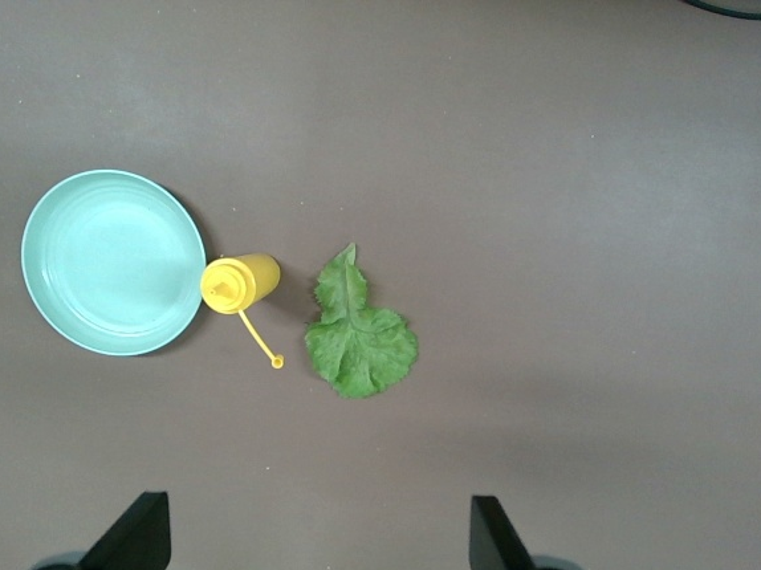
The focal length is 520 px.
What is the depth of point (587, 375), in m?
0.585
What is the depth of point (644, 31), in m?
0.519
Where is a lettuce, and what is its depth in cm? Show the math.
Pixel: (355, 333)
Endpoints: (317, 282), (388, 386)
Size in pixels = sqrt((388 - 317)^2 + (386 - 282)^2) = 126 px
Actual size: about 14.2 cm
Distance from the camera = focal length * actual size / size in pixels = 520 * 14.2 / 126 = 58.6 cm
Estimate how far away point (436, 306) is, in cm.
57.4
